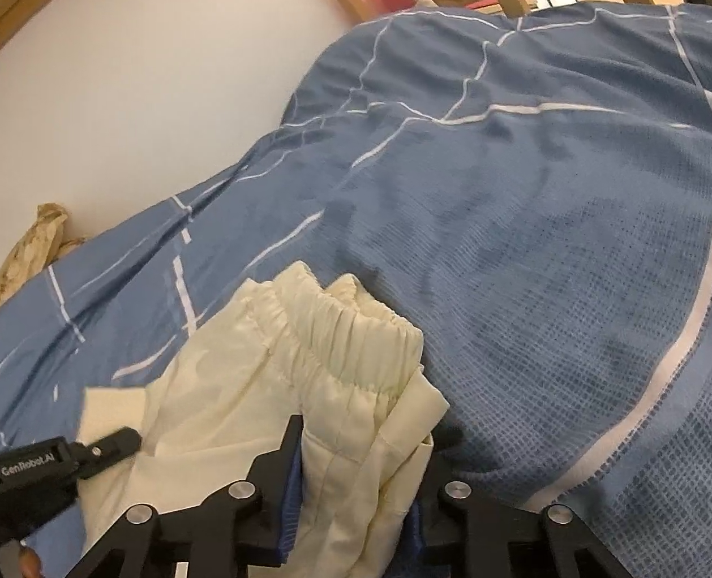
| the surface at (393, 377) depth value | 9.5 cm. |
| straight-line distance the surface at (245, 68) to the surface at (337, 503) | 109.7 cm. |
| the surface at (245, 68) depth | 84.9 cm. |
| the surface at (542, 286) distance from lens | 12.0 cm. |
